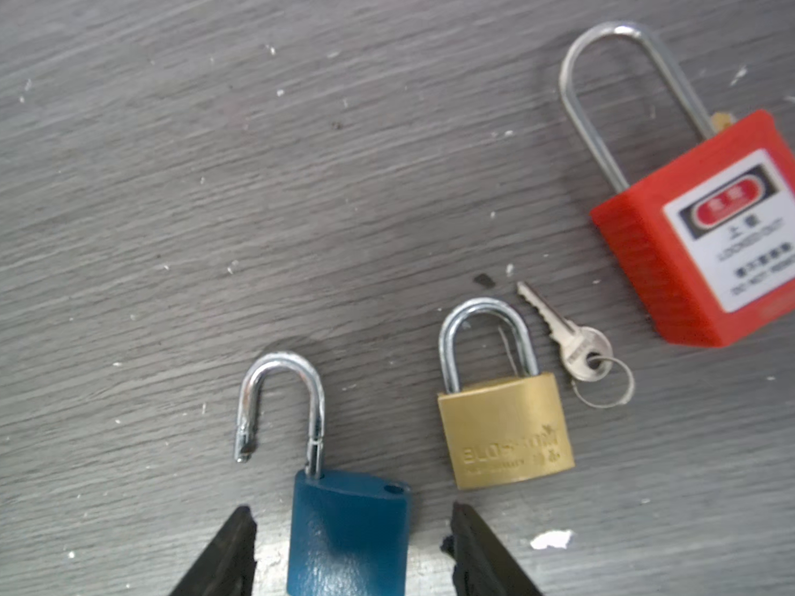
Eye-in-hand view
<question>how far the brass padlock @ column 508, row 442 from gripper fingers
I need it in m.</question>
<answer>~0.051 m</answer>
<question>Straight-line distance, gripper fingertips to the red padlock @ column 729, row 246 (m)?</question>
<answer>~0.118 m</answer>
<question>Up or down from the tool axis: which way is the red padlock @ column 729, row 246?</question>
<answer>up</answer>
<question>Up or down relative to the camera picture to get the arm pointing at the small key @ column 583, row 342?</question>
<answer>up</answer>
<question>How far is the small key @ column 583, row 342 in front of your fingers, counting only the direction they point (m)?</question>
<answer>~0.035 m</answer>
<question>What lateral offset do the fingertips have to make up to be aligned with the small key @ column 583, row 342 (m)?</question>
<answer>right by 0.073 m</answer>
